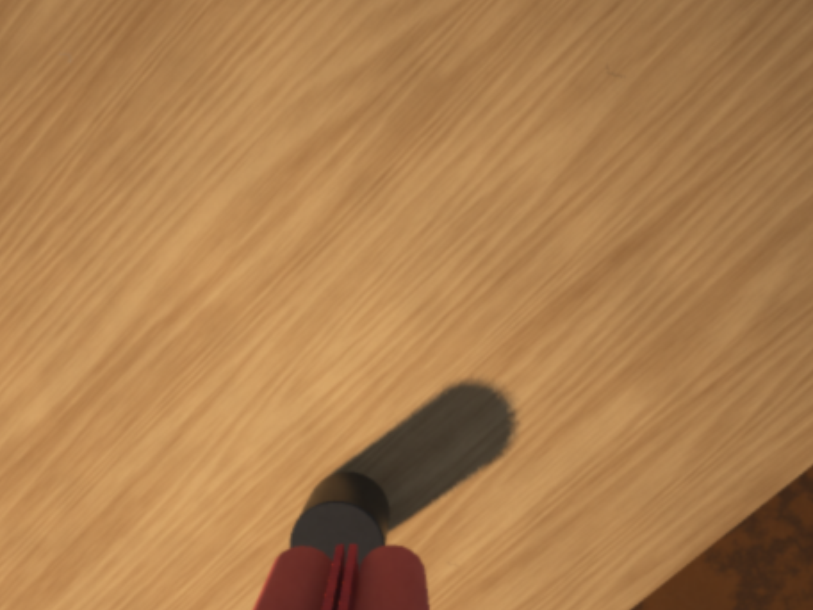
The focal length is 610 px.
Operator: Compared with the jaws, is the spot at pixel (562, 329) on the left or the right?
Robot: right
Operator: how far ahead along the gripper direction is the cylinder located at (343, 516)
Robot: 7.7 centimetres
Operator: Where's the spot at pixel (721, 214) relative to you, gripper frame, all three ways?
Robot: right: 11.8 centimetres, up: 8.3 centimetres and forward: 10.6 centimetres
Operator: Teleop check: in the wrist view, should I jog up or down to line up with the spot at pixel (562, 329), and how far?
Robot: up: 4.5 centimetres
